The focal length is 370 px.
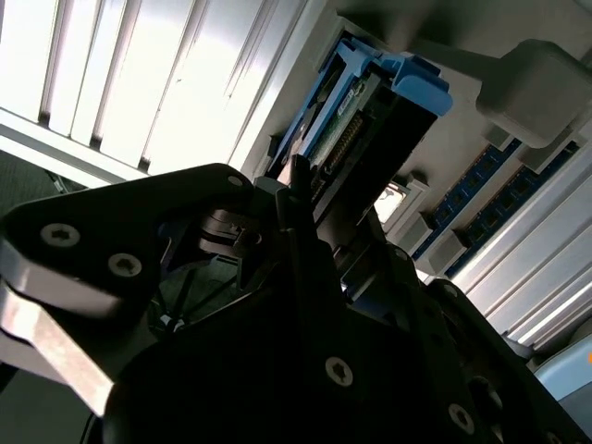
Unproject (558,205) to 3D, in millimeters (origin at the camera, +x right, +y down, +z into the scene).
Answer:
(227, -13, 312)

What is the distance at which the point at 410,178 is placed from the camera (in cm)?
28.9

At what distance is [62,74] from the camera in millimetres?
264

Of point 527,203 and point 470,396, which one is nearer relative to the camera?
point 470,396

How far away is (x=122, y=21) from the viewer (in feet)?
0.81

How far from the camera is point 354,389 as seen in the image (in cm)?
6.4

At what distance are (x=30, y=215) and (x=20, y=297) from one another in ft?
0.05

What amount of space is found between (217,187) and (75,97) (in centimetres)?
23.5

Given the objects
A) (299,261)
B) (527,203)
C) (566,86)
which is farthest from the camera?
(527,203)

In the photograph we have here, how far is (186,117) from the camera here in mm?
280

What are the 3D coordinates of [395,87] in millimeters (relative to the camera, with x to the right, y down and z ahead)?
(32, -42, 114)

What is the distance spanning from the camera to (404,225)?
31.0cm

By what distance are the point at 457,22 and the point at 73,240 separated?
0.859 feet

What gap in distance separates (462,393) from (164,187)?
0.276 feet

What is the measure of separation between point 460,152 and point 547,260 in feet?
0.50

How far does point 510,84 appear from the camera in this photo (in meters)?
0.13

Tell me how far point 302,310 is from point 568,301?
40.7 centimetres

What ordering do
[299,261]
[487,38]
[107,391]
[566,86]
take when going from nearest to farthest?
[107,391]
[299,261]
[566,86]
[487,38]

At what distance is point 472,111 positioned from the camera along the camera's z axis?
0.27m

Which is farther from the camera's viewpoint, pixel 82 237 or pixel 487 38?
pixel 487 38

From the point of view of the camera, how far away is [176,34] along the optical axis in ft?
0.82

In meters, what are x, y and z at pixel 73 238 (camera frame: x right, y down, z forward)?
(-0.043, 0.003, 0.070)

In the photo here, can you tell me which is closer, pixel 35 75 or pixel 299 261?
pixel 299 261
